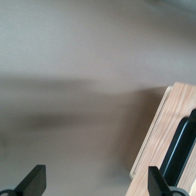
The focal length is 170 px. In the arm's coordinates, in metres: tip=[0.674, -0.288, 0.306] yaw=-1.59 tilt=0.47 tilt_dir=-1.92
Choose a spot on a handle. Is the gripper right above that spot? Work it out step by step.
Handle: at (183, 141)
Going straight down, the gripper lands at: (47, 90)
Offset right in the image ≈ 0.165 m
Offset up in the image ≈ -0.045 m
Image right, in the arm's axes = (cos(yaw), sin(yaw)) = (cos(-1.59), sin(-1.59)) = (-0.019, -1.000)
Image up, in the arm's axes = (-sin(yaw), cos(yaw)) = (1.000, -0.019)
Move = offset right * image right + offset up * image up = 0.165 * (-0.019, -1.000) + (-0.045) * (1.000, -0.019) = (-0.048, -0.164) m
New position = tip + move = (0.674, -0.288) + (-0.048, -0.164) = (0.626, -0.452) m
Distance to move = sqrt((-0.048)^2 + (-0.164)^2) = 0.171 m
Lined up (within 0.02 m)? 0.171 >= 0.02, so no
